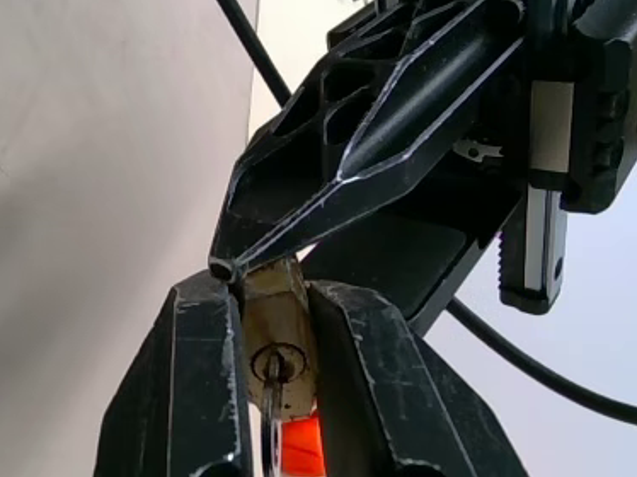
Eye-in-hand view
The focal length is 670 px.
(1) Relative to the camera, is the spot at (206,355) nearer than the spot at (430,46)?
Solution: yes
(2) Relative to the camera, is the key located at (269,397) nearer than the spot at (632,91)?
Solution: yes
(3) Relative to the camera, is the spot at (229,2) nearer than the spot at (241,237)?
Solution: no
(4) Relative to the camera, is the spot at (80,121) nearer than the spot at (377,334)?
Solution: no
